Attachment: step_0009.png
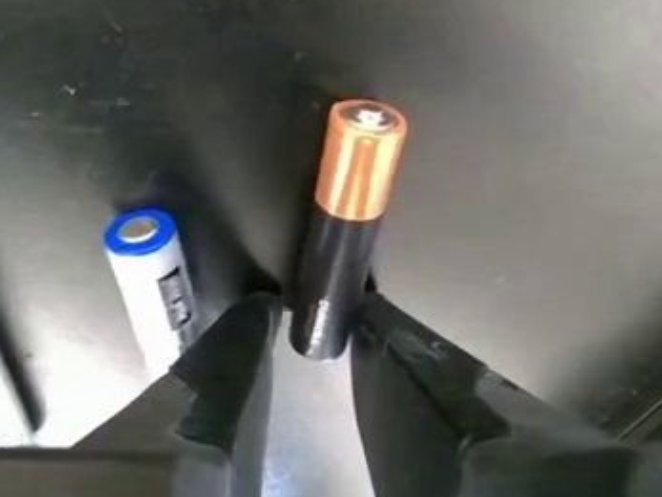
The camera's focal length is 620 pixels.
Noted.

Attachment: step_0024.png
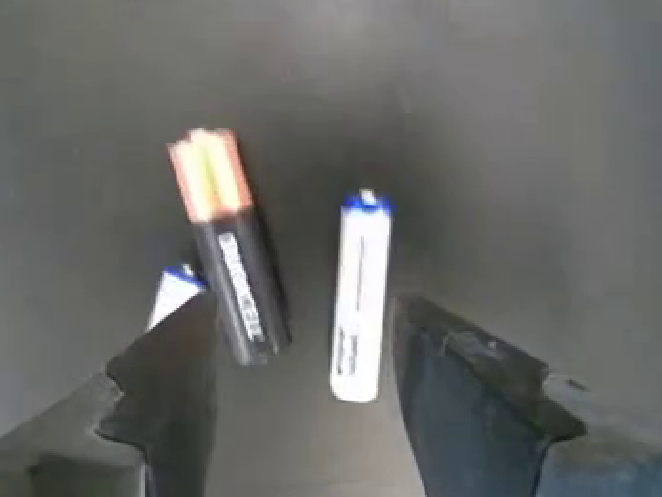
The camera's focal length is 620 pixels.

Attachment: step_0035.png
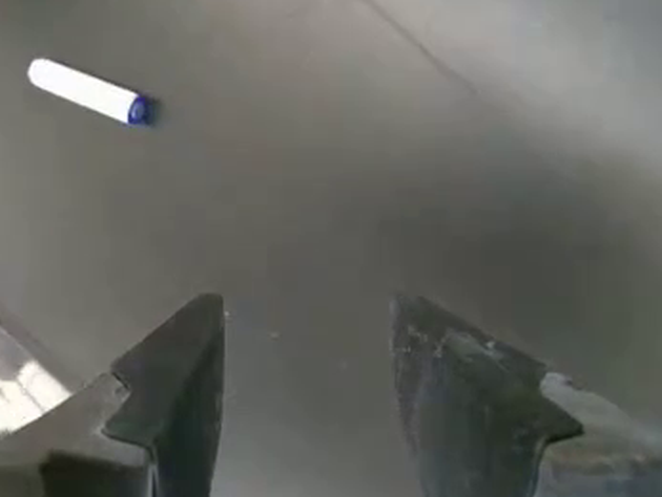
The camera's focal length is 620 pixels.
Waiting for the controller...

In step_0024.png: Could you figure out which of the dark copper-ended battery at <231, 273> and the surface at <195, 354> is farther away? The dark copper-ended battery at <231, 273>.
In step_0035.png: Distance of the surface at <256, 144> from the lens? Around 0.188 metres.
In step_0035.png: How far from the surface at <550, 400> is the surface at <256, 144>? Around 0.135 metres.
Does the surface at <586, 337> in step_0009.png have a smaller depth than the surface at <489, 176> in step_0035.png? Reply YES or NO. YES.
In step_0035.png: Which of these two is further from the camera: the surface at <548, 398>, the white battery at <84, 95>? The white battery at <84, 95>.
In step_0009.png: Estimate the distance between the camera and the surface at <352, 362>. Around 0.109 metres.
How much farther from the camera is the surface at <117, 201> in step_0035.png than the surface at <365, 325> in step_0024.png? 0.071 metres.
